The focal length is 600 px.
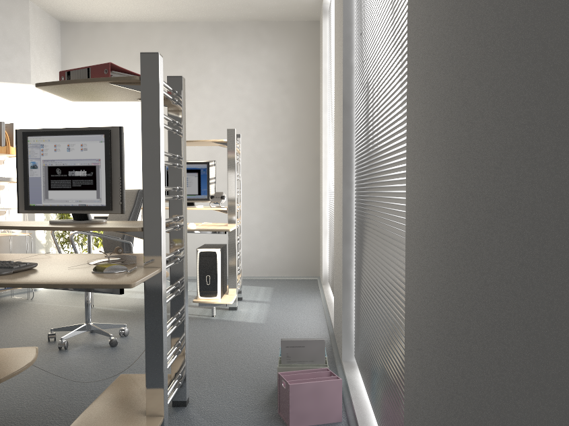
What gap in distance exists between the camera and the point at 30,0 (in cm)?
619

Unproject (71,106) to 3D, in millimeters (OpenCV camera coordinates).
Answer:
(-2485, -1238, 7013)

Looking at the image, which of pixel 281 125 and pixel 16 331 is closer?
pixel 16 331

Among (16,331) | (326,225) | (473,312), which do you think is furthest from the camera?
(326,225)

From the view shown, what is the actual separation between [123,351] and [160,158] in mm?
1955

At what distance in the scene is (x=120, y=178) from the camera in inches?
101

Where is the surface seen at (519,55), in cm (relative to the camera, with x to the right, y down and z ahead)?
(27, -18, 67)

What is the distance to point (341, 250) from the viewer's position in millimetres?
3446

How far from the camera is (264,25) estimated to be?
6929mm

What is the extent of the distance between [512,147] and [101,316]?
469 centimetres

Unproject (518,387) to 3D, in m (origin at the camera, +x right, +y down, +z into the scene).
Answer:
(0.27, 0.20, 0.67)

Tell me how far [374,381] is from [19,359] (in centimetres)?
157

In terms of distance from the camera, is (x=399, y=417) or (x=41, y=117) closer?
(x=399, y=417)

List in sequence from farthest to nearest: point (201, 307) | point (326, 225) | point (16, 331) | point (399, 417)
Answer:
1. point (326, 225)
2. point (201, 307)
3. point (16, 331)
4. point (399, 417)

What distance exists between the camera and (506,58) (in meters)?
0.72

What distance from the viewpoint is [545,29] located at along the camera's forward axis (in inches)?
23.8

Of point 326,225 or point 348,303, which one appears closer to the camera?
point 348,303

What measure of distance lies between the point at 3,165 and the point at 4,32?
1307 mm

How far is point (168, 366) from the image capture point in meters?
2.57

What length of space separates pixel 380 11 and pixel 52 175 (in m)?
1.56

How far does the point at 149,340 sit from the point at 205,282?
256 cm

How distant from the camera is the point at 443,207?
1.03 meters

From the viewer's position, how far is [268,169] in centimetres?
699
